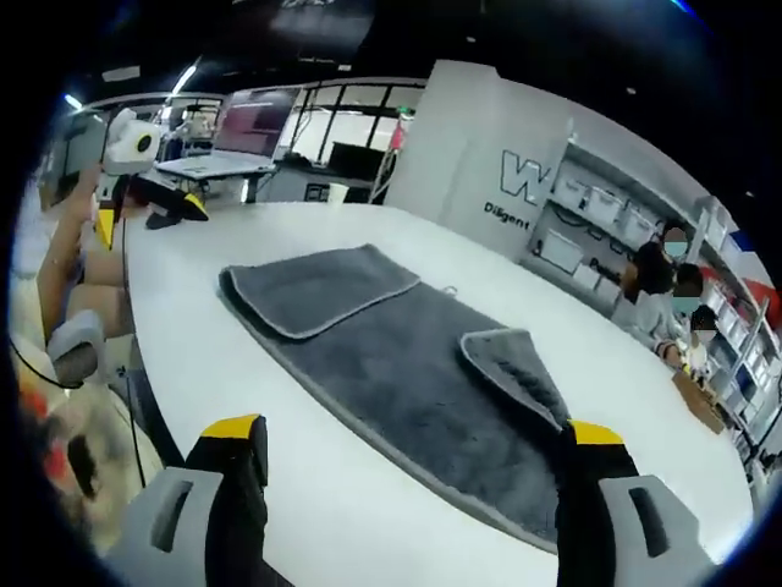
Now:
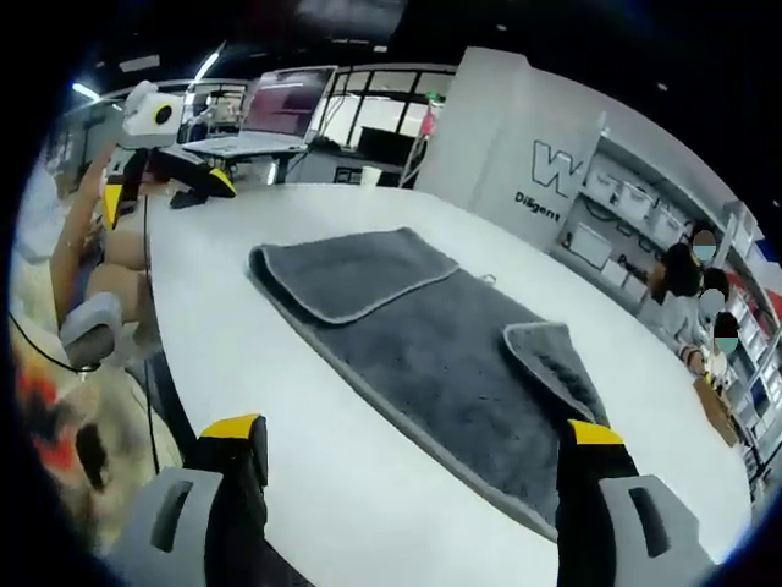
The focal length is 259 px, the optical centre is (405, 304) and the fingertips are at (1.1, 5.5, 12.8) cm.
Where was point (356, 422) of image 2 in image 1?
[319, 429]
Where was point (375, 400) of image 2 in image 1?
[335, 408]
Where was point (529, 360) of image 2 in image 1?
[486, 367]
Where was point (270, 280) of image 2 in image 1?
[238, 299]
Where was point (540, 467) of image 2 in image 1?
[500, 467]
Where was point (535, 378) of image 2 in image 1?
[492, 384]
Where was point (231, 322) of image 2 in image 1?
[204, 339]
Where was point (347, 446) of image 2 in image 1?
[310, 450]
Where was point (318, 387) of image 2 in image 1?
[282, 397]
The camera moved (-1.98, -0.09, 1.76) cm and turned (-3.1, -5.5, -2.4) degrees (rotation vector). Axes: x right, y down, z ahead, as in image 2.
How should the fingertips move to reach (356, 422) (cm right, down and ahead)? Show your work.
In image 1: (319, 429)
Lens distortion: too large to triangulate
Depth ≈ 17.2 cm
Right of the camera ≈ -3.6 cm
Down from the camera ≈ 8.6 cm
Offset = (right, down, depth) - fingertips = (-3.6, 8.6, 17.2) - (1.1, 5.5, 12.8) = (-4.7, 3.1, 4.4) cm
If I closed now, would that point be between the fingertips? no
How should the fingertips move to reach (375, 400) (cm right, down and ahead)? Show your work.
In image 1: (335, 408)
Lens distortion: too large to triangulate
Depth ≈ 18.9 cm
Right of the camera ≈ -2.3 cm
Down from the camera ≈ 7.4 cm
Offset = (right, down, depth) - fingertips = (-2.3, 7.4, 18.9) - (1.1, 5.5, 12.8) = (-3.4, 1.9, 6.1) cm
If I closed now, would that point be between the fingertips? no
